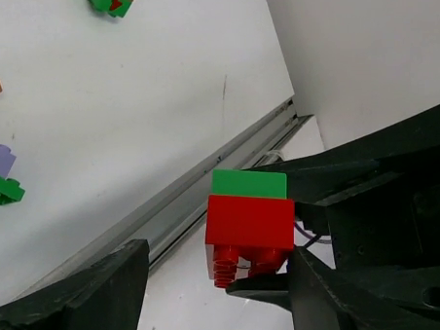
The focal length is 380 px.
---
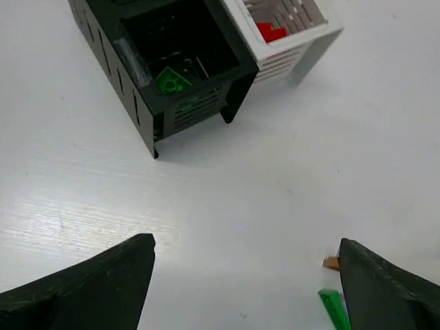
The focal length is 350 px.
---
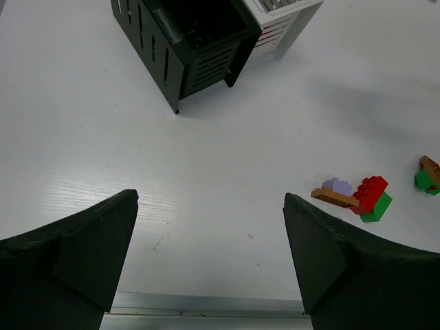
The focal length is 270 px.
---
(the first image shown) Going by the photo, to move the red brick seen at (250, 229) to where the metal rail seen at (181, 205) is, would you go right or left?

left

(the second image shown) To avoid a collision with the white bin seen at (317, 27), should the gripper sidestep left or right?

left

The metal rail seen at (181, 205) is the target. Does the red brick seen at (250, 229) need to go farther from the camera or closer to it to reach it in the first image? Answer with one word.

farther

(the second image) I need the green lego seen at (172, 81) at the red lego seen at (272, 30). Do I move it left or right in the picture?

right

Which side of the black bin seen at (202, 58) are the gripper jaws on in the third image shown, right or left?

right

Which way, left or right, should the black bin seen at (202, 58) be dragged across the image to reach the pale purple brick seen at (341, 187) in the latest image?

right

